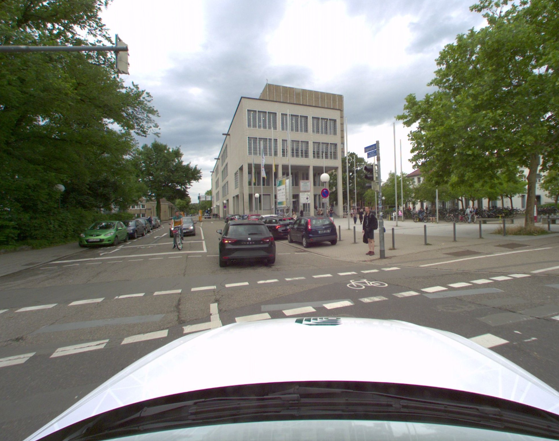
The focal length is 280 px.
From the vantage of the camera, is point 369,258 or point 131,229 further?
point 131,229

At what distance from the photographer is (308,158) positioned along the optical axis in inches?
1829

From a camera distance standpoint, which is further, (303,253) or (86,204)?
(86,204)

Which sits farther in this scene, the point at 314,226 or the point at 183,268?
the point at 314,226

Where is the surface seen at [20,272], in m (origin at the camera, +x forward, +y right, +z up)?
(10.37, -8.35, -1.67)

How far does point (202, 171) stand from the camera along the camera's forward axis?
68.3m

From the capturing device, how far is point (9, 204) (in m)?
15.7

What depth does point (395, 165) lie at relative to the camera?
25.7m

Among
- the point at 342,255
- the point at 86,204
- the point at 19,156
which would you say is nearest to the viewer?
the point at 342,255

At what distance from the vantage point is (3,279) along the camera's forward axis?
29.8 ft

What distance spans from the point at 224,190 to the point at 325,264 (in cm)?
6825

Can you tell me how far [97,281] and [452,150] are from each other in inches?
524

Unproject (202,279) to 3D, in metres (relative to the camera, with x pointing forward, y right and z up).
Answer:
(7.23, -1.85, -1.42)

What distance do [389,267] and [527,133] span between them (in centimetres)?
818

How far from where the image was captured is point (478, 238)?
38.2 feet

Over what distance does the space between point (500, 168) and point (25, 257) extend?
23811 millimetres

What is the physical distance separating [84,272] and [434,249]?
11.6 m

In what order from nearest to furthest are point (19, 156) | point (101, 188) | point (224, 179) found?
point (19, 156) → point (101, 188) → point (224, 179)

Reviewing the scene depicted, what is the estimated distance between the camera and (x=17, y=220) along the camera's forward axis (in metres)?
15.9

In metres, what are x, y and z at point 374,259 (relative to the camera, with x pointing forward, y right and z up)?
(8.86, 3.16, -1.28)

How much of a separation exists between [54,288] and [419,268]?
29.0 feet

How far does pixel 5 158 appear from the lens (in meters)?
16.8

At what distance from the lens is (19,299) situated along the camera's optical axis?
6.29 metres
